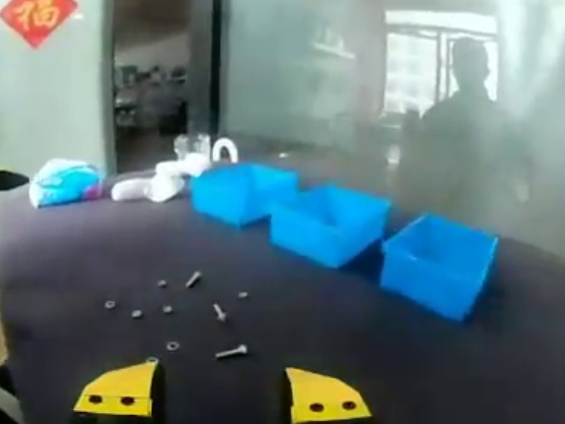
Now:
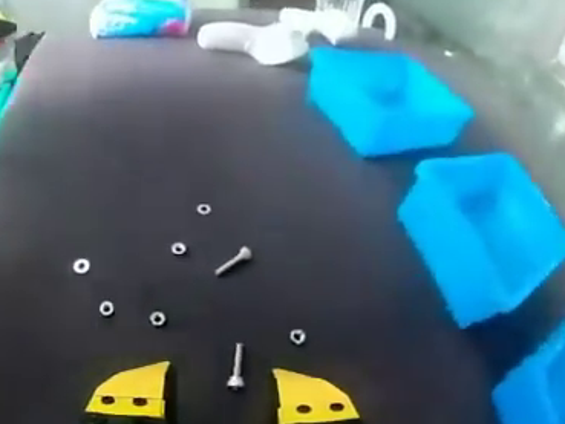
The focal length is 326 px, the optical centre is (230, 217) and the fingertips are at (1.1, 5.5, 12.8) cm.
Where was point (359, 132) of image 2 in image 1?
[233, 212]
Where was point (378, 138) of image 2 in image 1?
[245, 210]
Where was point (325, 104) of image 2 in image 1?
[207, 208]
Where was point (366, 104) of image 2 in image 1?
[233, 194]
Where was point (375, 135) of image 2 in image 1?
[243, 209]
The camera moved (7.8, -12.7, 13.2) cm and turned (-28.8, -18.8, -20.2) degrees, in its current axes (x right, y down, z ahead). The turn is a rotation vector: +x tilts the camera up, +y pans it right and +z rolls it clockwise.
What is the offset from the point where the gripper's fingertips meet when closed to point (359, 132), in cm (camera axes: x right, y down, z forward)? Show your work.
In image 1: (233, 212)
Lens distortion: too large to triangulate
Depth by eye ≈ 27.1 cm
Right of the camera ≈ 11.6 cm
Down from the camera ≈ -7.7 cm
Offset = (right, down, depth) − fingertips = (11.6, -7.7, 27.1) − (1.1, 5.5, 12.8) = (10.5, -13.2, 14.3) cm
Would closing now pinch that exact spot? no
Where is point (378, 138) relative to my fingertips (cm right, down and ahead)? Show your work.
In image 1: (245, 210)
Lens distortion: too large to triangulate
Depth by eye ≈ 26.0 cm
Right of the camera ≈ 13.1 cm
Down from the camera ≈ -7.0 cm
Offset = (right, down, depth) − fingertips = (13.1, -7.0, 26.0) − (1.1, 5.5, 12.8) = (12.0, -12.5, 13.2) cm
Would closing now pinch that exact spot? no
